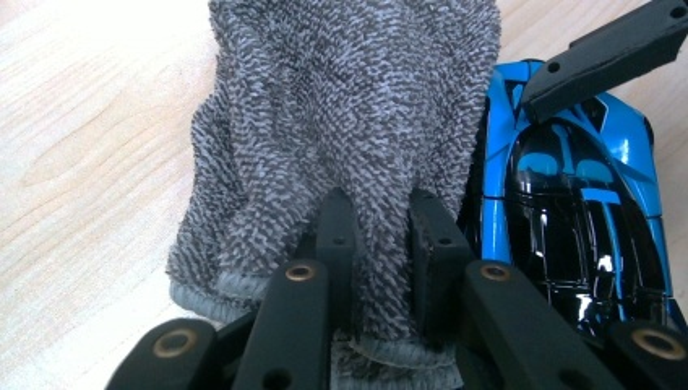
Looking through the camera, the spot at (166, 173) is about 4.8 in away.
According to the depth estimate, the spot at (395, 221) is 3.2 in from the camera.
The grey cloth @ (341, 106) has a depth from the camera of 3.5 in.
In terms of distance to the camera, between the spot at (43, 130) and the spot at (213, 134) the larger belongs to the spot at (43, 130).
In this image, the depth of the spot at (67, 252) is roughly 4.4 in.
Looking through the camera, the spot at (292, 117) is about 3.8 in away.
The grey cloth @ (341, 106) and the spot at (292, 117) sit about 0.6 in from each other.
